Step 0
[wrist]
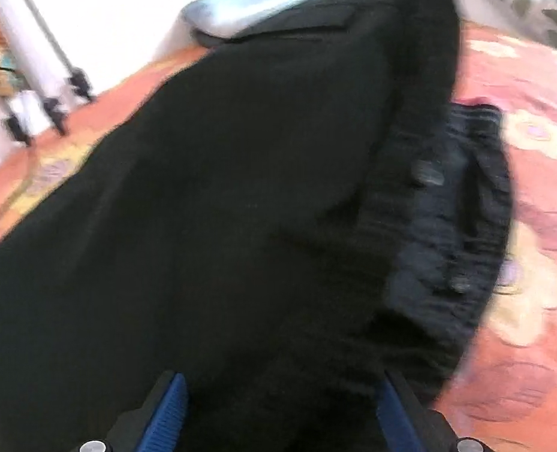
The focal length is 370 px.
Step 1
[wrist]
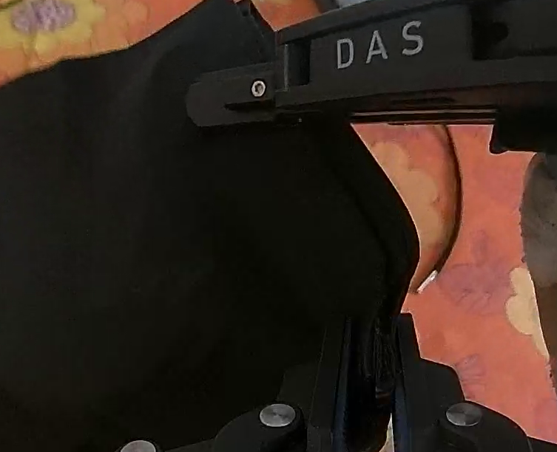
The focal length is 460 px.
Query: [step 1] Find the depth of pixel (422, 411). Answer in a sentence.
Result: Along the camera's viewing axis, pixel (422, 411) is 7.8 centimeters out.
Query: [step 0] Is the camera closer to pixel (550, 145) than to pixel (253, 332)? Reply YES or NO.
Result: NO.
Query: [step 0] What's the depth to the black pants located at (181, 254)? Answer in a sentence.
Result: From the lens, the black pants located at (181, 254) is about 13.9 centimeters away.
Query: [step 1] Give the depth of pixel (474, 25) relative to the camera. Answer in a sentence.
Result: From the lens, pixel (474, 25) is about 6.1 centimeters away.
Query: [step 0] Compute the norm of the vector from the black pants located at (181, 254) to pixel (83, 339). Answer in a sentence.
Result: In the real scene, the black pants located at (181, 254) and pixel (83, 339) are separated by 5.4 centimeters, point to point.
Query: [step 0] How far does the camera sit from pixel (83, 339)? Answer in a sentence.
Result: Measured from the camera, pixel (83, 339) is 13.0 centimeters away.
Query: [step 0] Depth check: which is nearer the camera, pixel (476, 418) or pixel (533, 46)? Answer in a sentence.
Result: Of pixel (533, 46) and pixel (476, 418), the one nearer the lens is pixel (476, 418).
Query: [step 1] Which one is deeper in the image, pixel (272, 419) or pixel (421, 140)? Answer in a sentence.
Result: Between pixel (421, 140) and pixel (272, 419), the more distant from the lens is pixel (421, 140).
